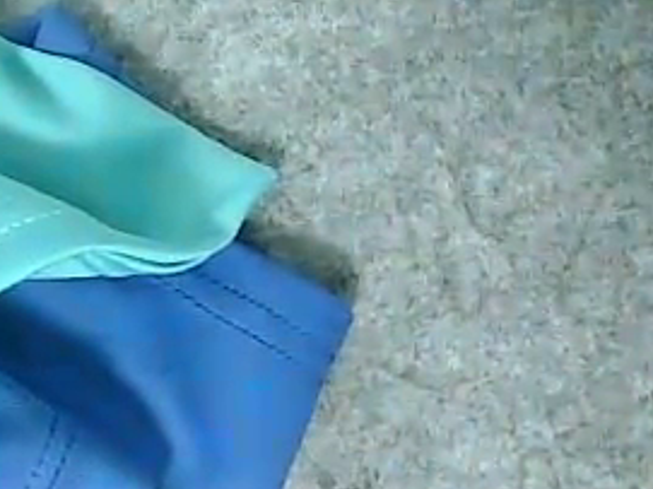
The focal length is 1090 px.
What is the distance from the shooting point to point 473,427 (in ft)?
0.795

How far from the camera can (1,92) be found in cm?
22.9

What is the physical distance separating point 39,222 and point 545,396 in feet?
0.370

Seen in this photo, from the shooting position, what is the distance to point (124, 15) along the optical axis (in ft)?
0.815

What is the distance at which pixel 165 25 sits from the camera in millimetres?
247

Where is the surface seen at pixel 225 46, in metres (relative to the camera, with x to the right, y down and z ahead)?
(-0.022, -0.043, 0.245)

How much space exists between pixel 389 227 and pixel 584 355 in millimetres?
52

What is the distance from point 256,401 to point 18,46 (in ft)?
0.291

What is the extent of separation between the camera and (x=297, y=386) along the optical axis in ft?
0.758

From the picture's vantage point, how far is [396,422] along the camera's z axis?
245 millimetres

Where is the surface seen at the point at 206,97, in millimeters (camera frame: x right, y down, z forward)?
(-26, -32, 247)

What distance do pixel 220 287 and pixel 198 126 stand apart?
0.124ft

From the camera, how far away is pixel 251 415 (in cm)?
22.9

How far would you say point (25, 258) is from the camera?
206mm

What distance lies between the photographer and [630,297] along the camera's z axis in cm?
23.4

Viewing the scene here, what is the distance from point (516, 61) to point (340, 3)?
0.040m

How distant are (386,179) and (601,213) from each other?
0.047m

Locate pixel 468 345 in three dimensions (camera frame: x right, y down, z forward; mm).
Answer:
(32, 23, 241)
